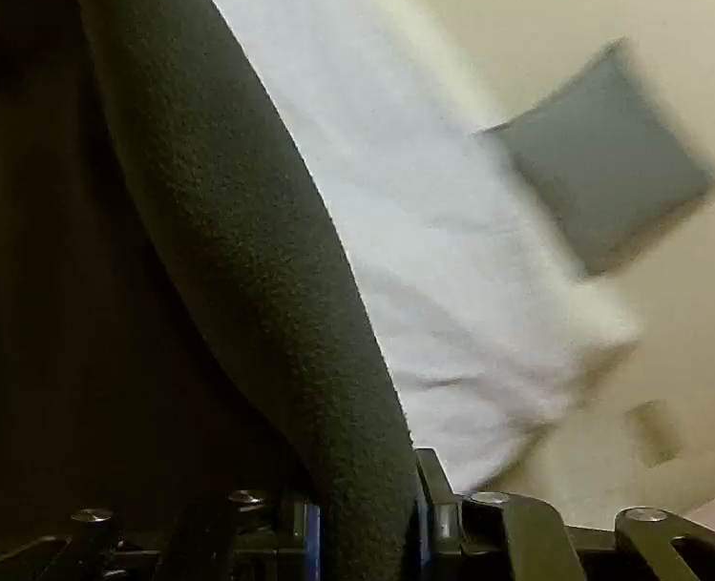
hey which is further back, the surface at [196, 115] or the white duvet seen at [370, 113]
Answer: the white duvet seen at [370, 113]
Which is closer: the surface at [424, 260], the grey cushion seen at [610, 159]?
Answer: the surface at [424, 260]
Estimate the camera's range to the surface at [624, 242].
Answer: roughly 1.6 meters
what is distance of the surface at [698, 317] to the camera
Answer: roughly 1.5 meters
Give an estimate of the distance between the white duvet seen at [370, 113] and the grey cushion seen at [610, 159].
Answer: roughly 0.6 meters
